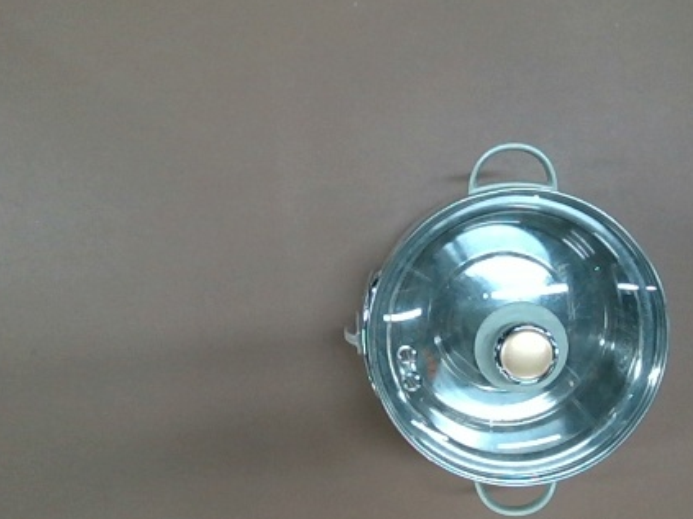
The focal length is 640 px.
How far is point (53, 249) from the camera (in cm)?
62.9
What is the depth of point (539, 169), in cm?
61.9
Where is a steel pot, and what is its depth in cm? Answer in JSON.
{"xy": [510, 336], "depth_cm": 45.9}
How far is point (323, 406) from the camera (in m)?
0.649
